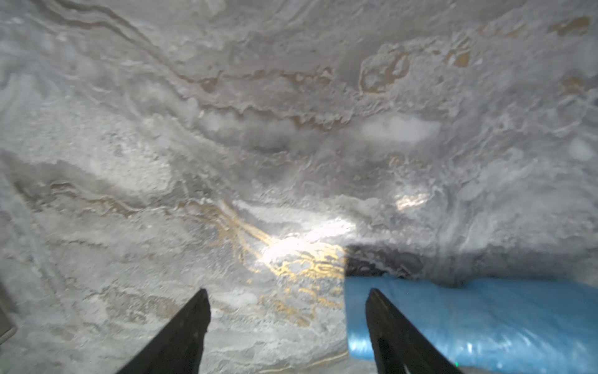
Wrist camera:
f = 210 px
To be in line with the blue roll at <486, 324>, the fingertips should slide 0.08 m right.
